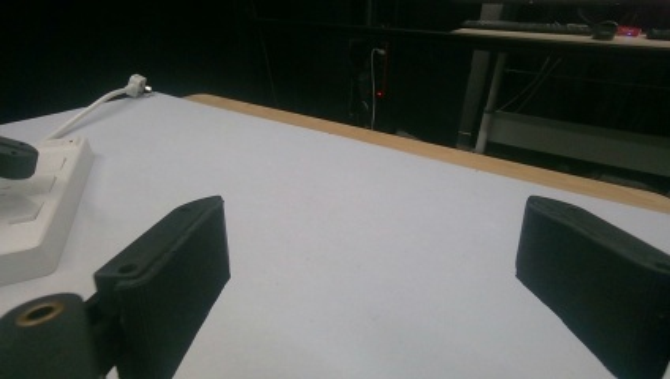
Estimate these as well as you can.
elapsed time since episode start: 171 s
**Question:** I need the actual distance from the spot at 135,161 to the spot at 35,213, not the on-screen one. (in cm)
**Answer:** Roughly 14.4cm.

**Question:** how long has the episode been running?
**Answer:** It has been running for 171 s.

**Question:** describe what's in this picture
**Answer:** Two dark gripper fingers are over a white-topped table with a white power strip at the left and a dim background with shelving and cables.

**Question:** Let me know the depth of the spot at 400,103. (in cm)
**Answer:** Roughly 225.3cm.

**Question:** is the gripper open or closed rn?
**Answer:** The gripper is open.

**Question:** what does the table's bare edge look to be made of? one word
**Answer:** Wood

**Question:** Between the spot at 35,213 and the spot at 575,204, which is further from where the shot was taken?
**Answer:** The spot at 575,204.

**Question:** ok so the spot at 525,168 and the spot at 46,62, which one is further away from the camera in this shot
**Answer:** The spot at 46,62.

